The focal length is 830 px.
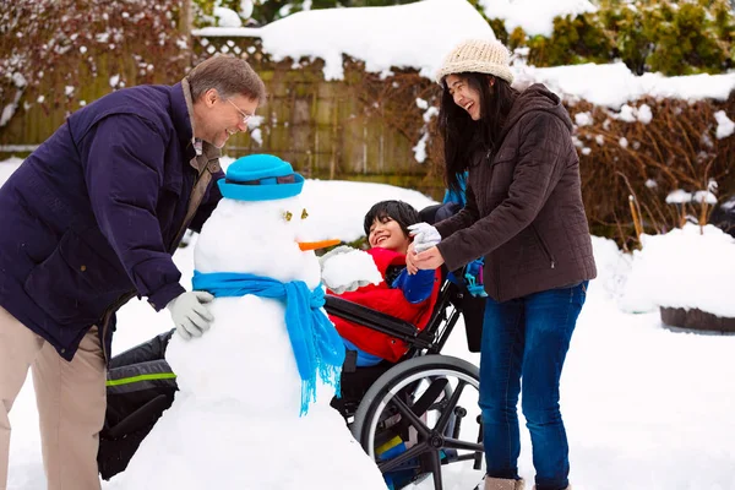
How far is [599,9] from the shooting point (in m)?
8.43

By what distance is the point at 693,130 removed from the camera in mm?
7453

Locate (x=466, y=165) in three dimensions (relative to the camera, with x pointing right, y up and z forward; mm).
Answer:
(348, 279, 2941)

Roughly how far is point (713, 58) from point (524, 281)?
6.68 meters

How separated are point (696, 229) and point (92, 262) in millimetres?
5456

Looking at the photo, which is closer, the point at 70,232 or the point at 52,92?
the point at 70,232

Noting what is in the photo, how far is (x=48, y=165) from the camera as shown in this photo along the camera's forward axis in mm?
2338

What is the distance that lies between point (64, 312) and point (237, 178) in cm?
65

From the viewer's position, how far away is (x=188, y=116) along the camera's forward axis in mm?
2352

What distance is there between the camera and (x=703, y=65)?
330 inches

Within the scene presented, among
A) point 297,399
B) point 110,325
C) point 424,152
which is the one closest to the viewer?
point 297,399

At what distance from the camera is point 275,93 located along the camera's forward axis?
8.28 m

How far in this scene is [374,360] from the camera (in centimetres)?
313

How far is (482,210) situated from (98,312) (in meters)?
1.26

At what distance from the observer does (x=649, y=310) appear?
20.9 feet

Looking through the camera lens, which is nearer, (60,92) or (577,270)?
(577,270)

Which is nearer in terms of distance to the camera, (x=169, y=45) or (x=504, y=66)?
(x=504, y=66)

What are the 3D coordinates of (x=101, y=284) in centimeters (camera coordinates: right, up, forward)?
(-75, -11, 236)

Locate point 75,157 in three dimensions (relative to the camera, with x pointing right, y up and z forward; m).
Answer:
(-0.81, 0.24, 2.32)

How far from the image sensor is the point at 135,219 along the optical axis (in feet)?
6.75

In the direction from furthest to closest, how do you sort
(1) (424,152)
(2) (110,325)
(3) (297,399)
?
(1) (424,152), (2) (110,325), (3) (297,399)

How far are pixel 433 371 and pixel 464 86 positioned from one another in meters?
1.02

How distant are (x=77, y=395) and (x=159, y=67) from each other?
6.22 meters
